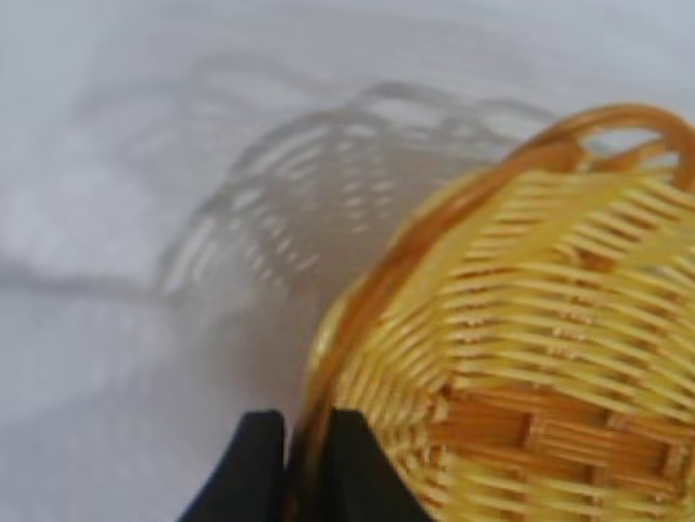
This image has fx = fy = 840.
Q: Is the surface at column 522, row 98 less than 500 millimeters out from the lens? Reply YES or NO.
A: YES
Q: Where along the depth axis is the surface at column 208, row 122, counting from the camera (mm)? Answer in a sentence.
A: Along the camera's viewing axis, the surface at column 208, row 122 is 169 millimeters out.
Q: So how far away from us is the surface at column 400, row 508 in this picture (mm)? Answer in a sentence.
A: The camera is separated from the surface at column 400, row 508 by 93 millimeters.
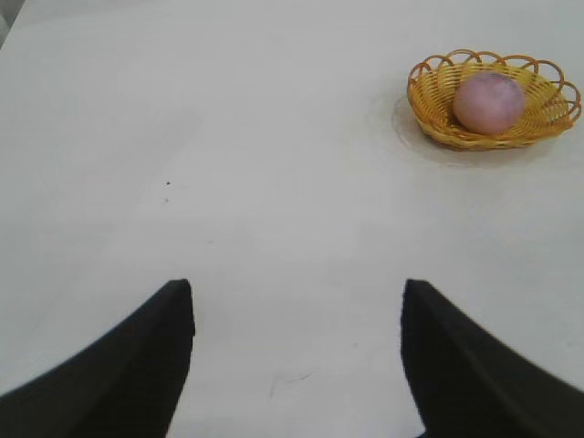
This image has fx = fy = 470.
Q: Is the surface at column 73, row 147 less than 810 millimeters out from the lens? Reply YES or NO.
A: YES
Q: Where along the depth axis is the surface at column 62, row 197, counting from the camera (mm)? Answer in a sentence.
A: Along the camera's viewing axis, the surface at column 62, row 197 is 351 millimeters out.
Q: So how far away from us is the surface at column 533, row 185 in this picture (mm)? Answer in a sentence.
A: The camera is separated from the surface at column 533, row 185 by 387 millimeters.
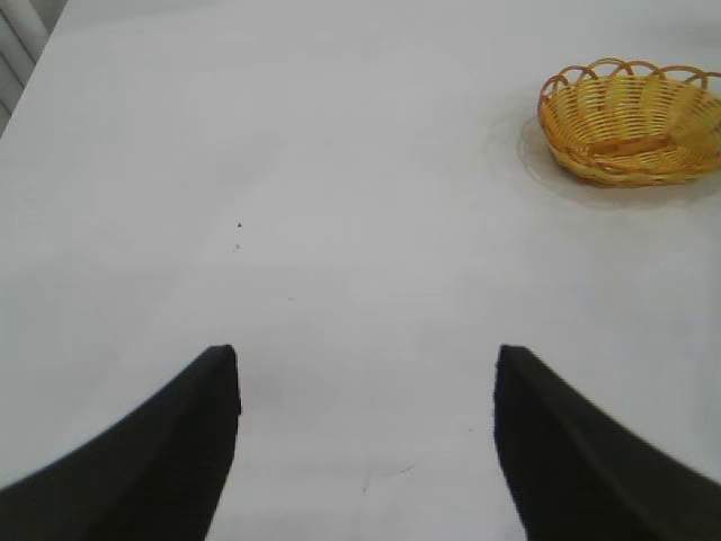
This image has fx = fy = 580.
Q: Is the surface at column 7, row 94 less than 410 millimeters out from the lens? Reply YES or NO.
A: NO
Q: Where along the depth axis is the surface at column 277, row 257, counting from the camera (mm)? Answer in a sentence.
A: Along the camera's viewing axis, the surface at column 277, row 257 is 354 millimeters out.
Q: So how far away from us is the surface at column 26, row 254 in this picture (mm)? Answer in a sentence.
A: The camera is separated from the surface at column 26, row 254 by 350 millimeters.
